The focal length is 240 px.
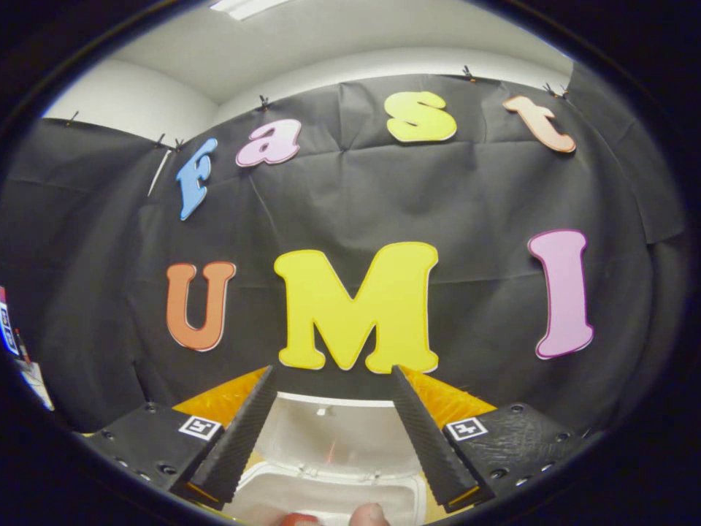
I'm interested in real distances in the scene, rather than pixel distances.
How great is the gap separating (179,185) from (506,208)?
3.534ft

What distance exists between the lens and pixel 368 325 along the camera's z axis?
1.480 feet

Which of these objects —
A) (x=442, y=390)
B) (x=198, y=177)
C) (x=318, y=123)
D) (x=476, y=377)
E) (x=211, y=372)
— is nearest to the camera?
(x=442, y=390)

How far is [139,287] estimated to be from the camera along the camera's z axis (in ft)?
1.949

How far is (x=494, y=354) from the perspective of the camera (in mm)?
356

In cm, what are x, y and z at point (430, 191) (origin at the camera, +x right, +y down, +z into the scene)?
(17.7, -18.0, 47.1)

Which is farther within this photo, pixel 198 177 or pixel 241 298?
pixel 198 177

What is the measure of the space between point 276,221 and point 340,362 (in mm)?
400

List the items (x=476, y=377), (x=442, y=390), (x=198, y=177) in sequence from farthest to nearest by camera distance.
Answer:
(x=198, y=177) → (x=476, y=377) → (x=442, y=390)

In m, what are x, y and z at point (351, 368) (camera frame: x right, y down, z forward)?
(0.005, 0.252, 0.446)

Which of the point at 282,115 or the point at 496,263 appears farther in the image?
the point at 282,115

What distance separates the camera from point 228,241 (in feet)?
1.882

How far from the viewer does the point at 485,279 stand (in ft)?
1.316

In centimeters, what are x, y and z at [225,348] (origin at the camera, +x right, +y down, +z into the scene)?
(-32.5, 25.3, 51.0)

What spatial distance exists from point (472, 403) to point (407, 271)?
372 mm

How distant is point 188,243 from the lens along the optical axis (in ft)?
2.017

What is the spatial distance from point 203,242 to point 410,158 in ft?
2.080

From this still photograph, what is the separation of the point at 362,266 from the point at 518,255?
1.098 feet

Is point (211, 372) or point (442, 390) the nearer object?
point (442, 390)

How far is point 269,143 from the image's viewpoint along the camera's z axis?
61.0cm

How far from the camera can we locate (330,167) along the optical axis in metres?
0.544

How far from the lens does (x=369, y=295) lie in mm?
460

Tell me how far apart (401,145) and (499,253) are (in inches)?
14.50
